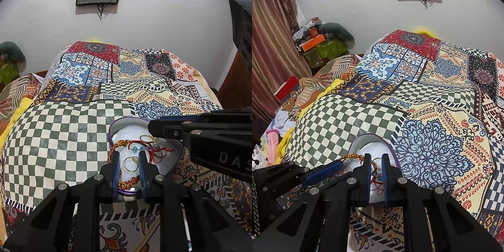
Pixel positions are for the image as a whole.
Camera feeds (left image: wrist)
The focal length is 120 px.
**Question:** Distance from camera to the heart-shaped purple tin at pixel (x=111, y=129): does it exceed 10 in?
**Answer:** no

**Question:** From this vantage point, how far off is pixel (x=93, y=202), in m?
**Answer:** 0.056 m

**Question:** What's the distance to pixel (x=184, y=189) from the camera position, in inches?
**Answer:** 2.6 in

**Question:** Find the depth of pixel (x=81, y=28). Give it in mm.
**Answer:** 843 mm

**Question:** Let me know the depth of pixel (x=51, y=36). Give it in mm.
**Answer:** 803 mm

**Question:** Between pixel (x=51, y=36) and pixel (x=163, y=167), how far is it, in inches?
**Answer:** 57.5 in

